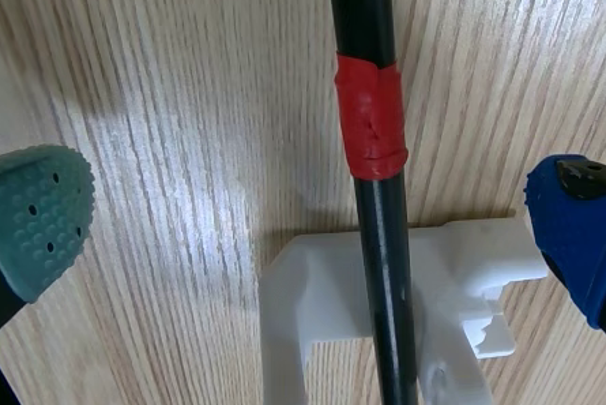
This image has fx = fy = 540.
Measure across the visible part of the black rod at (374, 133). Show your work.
True size ≈ 1.2 cm
Endpoints: (343, 136), (401, 131)
Apparent size = √((401 - 343)² + (136 - 131)²) = 58 px
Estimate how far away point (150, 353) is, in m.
0.188
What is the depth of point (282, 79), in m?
0.131
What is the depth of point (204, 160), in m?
0.142
